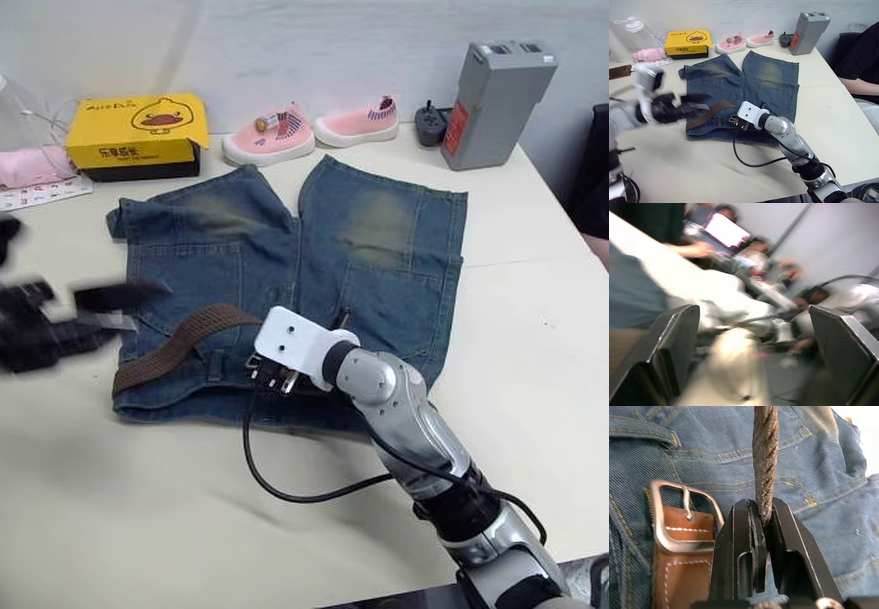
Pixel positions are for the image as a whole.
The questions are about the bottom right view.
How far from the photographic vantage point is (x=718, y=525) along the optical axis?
9.3 centimetres

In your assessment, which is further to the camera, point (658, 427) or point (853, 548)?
point (853, 548)

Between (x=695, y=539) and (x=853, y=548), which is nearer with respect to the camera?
(x=695, y=539)

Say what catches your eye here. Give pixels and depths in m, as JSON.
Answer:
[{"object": "buckle", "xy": [687, 499], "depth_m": 0.101}]

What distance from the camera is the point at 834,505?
0.191 metres

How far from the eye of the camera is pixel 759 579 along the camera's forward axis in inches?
2.70

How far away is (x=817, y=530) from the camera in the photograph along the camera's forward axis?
15.9cm

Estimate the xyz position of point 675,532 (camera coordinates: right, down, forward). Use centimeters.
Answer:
(-3.5, 1.4, 8.4)

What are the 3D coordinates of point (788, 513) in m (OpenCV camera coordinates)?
(0.020, 0.003, 0.072)

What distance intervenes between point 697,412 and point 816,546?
16.5cm

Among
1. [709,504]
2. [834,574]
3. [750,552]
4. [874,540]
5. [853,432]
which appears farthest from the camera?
[853,432]

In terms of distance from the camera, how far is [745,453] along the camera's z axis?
0.167 metres

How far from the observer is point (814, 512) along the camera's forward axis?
0.557 ft

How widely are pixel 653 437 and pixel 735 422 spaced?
0.339 feet

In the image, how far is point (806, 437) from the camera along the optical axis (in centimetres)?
24.4

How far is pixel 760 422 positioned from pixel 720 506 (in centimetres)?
6.9

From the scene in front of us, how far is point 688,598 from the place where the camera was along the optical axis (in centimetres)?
7.6

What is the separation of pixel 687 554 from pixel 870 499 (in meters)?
0.247
